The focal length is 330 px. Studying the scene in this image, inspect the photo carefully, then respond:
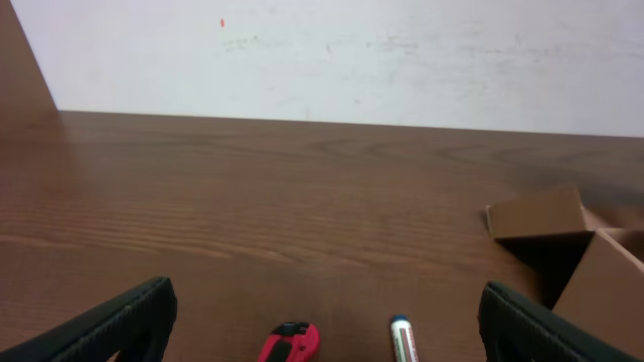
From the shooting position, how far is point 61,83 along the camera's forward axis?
0.595 meters

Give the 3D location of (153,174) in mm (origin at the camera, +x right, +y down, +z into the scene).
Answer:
(-237, -10, 449)

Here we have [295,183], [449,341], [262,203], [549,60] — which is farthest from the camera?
[549,60]

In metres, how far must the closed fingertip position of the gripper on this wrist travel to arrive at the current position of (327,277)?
0.221

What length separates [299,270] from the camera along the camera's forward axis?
31.4 centimetres

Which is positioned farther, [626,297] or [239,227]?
[239,227]

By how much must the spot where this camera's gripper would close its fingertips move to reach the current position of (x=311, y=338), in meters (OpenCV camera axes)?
(-0.009, 0.085, 0.152)

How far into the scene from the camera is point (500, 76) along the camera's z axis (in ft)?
1.749

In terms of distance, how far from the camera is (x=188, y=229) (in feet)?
1.171

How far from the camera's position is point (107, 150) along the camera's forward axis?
0.503 meters

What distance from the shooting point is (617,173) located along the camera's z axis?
48.8 centimetres

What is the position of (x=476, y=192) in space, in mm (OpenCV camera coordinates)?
(201, 14, 433)

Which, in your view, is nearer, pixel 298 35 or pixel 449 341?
pixel 449 341

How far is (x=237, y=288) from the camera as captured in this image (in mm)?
295

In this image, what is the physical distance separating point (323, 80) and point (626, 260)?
0.460 metres

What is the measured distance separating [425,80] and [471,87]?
3.12 inches

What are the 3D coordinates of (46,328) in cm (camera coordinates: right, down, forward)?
(-22.0, 11.6, 25.6)

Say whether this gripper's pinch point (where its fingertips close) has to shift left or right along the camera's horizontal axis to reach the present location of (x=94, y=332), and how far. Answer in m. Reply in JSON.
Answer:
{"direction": "left", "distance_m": 0.046}

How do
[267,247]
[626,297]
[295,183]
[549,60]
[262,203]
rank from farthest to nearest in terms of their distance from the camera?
[549,60], [295,183], [262,203], [267,247], [626,297]

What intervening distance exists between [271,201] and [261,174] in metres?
0.067

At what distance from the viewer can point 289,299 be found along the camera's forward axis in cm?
28.7

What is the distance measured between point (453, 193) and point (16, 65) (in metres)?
0.732

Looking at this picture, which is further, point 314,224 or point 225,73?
point 225,73

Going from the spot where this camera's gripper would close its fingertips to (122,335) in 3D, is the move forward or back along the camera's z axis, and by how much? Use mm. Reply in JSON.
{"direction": "back", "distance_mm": 21}

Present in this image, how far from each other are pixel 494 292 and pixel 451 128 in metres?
0.546

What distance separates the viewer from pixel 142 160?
18.87 inches

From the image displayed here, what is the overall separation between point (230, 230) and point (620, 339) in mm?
328
